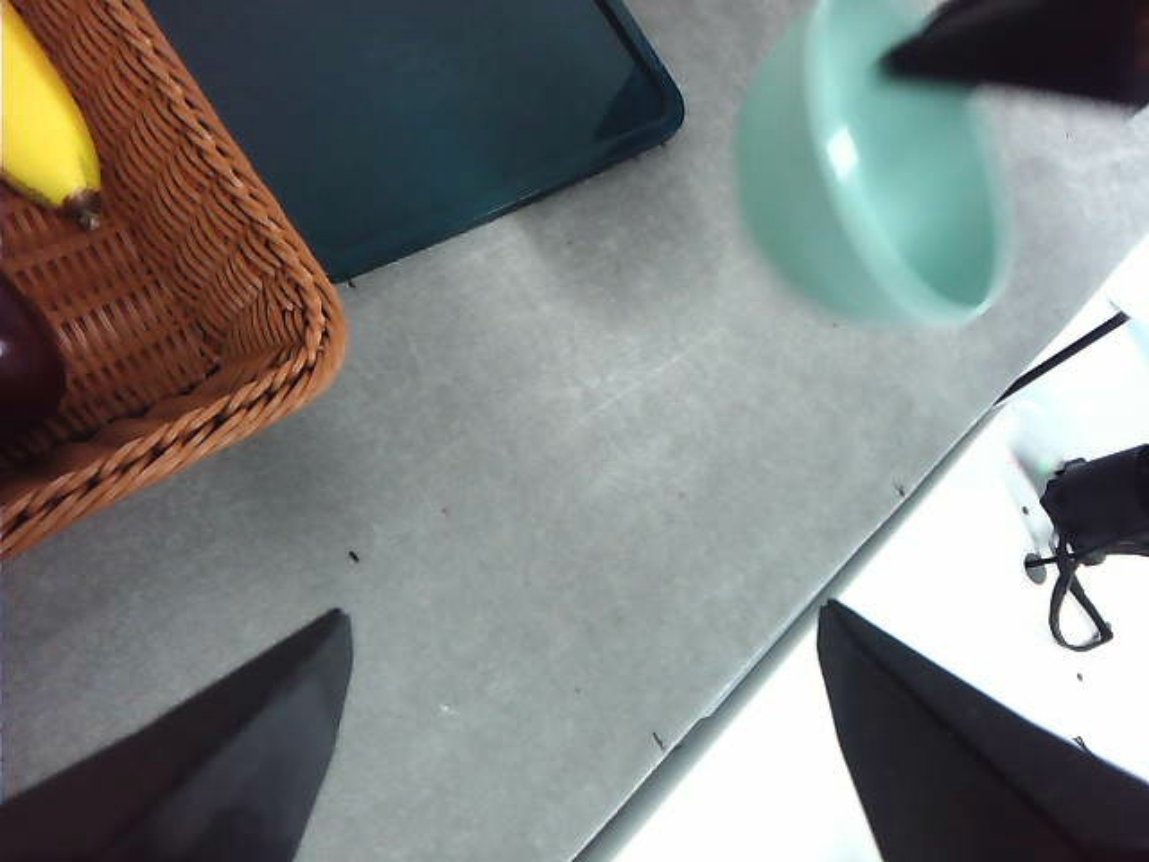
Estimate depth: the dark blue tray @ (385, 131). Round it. Depth: 39 cm.
